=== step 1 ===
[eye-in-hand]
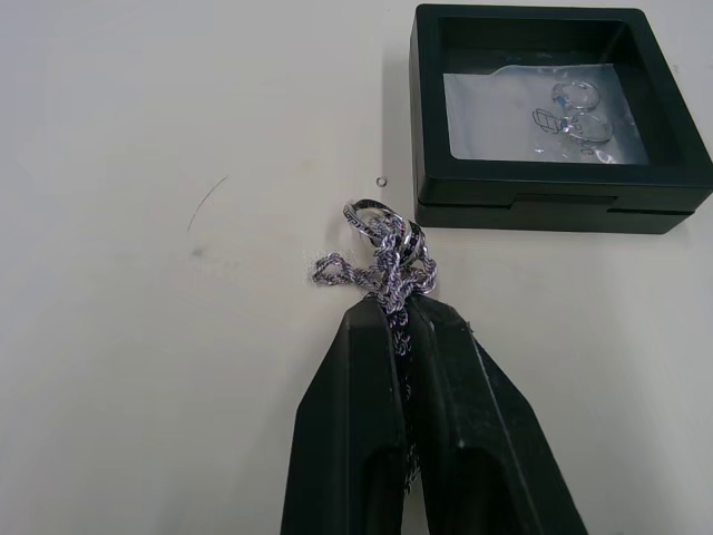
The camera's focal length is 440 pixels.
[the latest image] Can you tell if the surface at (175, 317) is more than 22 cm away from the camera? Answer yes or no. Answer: No.
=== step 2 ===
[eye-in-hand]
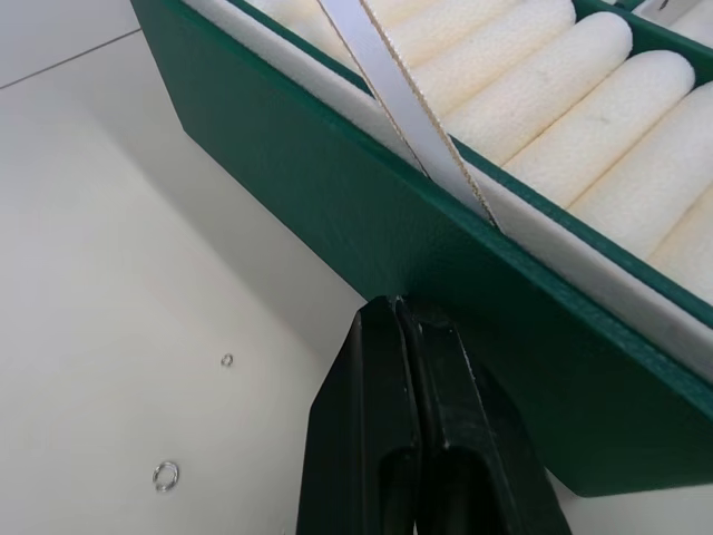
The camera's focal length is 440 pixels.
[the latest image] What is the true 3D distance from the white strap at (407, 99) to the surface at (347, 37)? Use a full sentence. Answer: Taking depth into account, the white strap at (407, 99) and the surface at (347, 37) are 1.4 cm apart.
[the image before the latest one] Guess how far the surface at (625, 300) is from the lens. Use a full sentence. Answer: Looking through the camera, the surface at (625, 300) is about 10.8 cm away.
